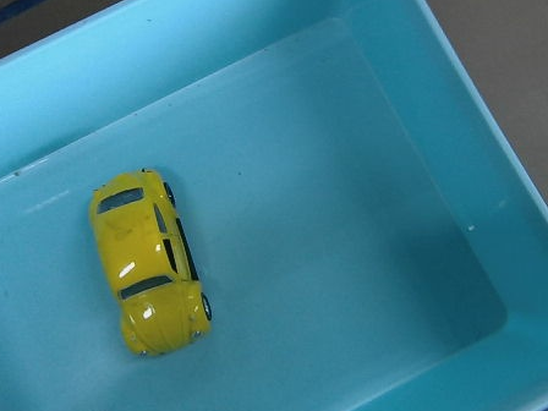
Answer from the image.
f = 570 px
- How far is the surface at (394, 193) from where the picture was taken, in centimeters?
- 36.8 centimeters.
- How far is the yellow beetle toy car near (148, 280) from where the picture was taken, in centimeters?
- 33.1 centimeters.
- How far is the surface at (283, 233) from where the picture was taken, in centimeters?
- 37.3 centimeters.
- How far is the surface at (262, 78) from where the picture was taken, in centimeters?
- 38.4 centimeters.
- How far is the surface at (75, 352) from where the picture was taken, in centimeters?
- 37.6 centimeters.
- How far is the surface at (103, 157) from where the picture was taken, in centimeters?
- 38.6 centimeters.
